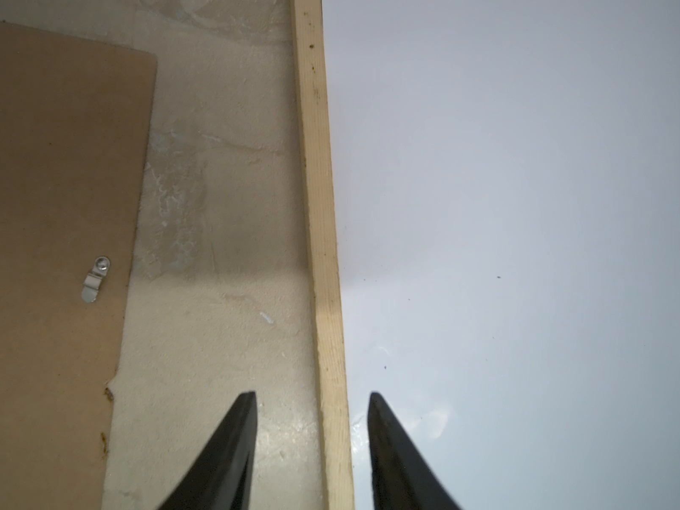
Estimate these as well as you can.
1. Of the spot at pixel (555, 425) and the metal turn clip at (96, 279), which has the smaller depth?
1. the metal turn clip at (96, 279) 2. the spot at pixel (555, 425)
1.
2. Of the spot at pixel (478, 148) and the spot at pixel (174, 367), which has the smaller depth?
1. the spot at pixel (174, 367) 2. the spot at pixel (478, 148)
1.
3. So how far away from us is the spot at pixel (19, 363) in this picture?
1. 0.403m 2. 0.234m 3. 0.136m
3.
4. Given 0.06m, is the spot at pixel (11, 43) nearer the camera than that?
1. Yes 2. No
2.
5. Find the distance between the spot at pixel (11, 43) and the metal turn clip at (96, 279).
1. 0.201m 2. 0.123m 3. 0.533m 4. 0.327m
2.
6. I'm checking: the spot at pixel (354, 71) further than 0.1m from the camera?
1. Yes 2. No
1.
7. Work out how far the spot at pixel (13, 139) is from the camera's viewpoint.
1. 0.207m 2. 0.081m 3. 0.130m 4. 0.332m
3.
